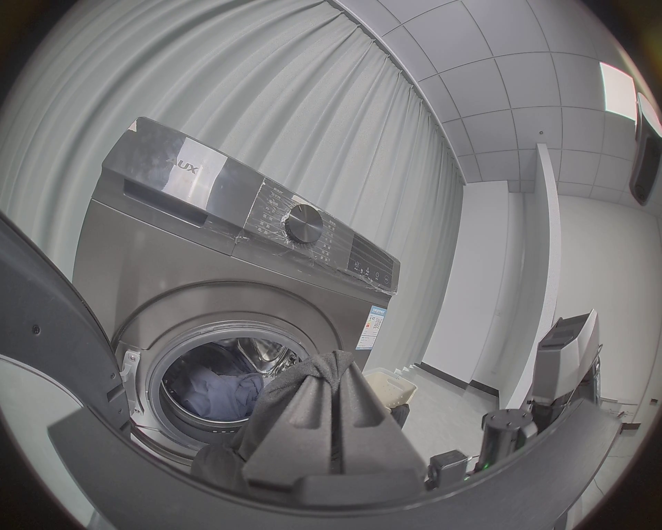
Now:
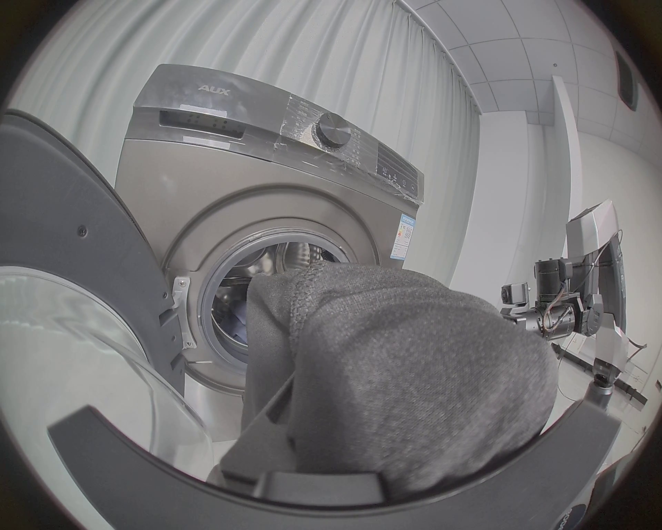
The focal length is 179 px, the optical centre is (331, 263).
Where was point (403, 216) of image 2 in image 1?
[374, 308]
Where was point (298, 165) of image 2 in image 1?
[260, 261]
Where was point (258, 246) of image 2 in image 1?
[211, 338]
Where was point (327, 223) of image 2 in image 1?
[287, 319]
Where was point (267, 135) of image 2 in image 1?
[229, 227]
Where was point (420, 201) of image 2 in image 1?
[393, 291]
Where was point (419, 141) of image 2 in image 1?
[403, 213]
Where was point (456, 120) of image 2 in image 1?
[441, 192]
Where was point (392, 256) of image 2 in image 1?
[358, 347]
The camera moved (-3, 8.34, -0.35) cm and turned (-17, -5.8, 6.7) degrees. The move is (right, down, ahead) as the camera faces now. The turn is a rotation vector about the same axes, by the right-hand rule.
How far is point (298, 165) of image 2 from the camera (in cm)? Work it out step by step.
In image 1: (260, 261)
Lens distortion: too large to triangulate
Depth ≈ 25.0 cm
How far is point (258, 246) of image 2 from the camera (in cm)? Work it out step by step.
In image 1: (211, 338)
Lens distortion: too large to triangulate
Depth ≈ 26.4 cm
